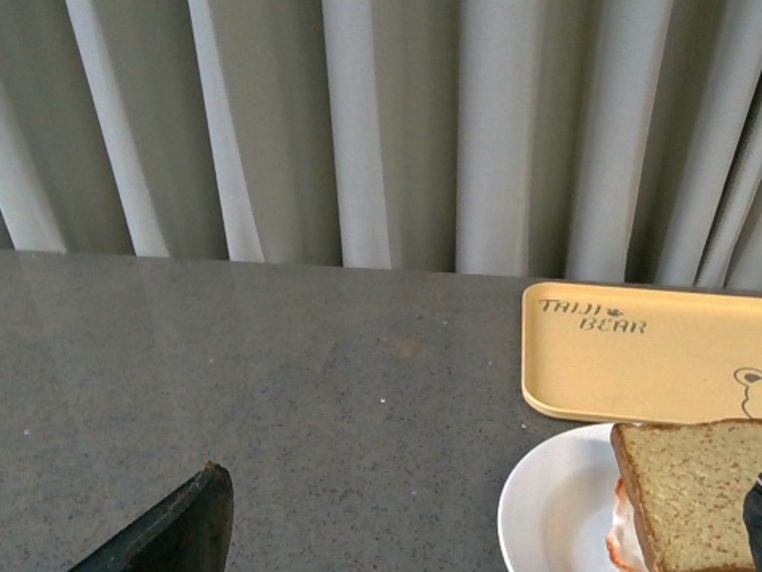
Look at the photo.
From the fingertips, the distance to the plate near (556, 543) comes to 0.31m.
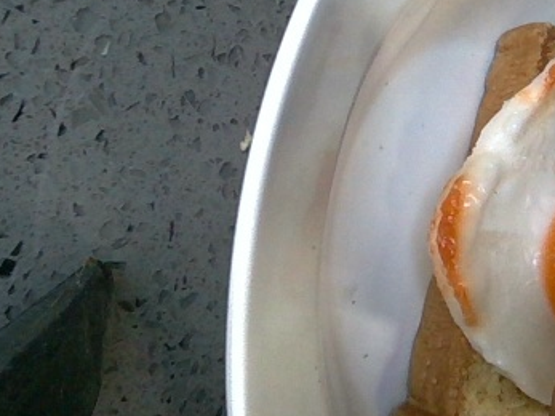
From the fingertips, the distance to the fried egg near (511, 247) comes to 0.05m.
